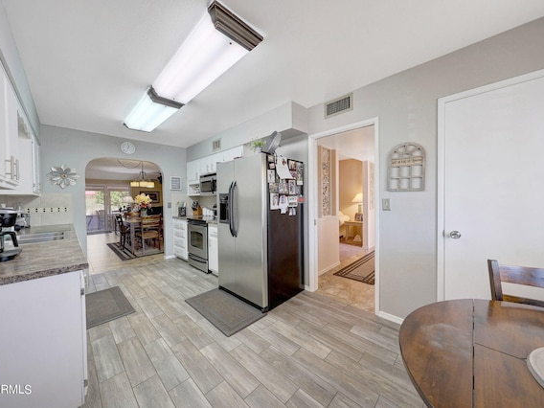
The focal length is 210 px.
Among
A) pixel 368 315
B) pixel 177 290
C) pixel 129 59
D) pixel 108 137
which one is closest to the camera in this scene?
pixel 129 59

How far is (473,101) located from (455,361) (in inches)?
81.8

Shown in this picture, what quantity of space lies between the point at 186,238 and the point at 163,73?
3053 millimetres

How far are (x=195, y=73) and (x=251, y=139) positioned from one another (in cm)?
146

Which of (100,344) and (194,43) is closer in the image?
(194,43)

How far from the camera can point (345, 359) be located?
1742 millimetres

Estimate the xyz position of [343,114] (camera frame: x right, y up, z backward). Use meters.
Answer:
(0.87, 1.10, -2.61)

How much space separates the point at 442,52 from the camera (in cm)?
188

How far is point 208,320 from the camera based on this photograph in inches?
89.7

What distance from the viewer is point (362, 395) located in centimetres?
143

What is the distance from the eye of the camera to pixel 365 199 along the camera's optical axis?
551cm

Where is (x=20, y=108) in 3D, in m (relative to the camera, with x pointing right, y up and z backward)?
(-2.26, 0.86, -1.86)

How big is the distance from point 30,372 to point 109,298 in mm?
1939

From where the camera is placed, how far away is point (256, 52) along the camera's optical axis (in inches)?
71.0

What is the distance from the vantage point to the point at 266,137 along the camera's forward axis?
311cm

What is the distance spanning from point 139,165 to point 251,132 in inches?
220

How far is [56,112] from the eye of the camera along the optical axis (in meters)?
2.95

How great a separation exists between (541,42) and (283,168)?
222cm

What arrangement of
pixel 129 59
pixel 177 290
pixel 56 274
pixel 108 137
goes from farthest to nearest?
pixel 108 137, pixel 177 290, pixel 129 59, pixel 56 274

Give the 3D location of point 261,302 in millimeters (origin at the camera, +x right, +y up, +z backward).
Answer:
(-120, -1136, -2444)

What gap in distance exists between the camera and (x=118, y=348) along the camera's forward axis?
1875 mm

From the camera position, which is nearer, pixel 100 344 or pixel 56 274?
pixel 56 274

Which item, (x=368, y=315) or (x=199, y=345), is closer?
(x=199, y=345)
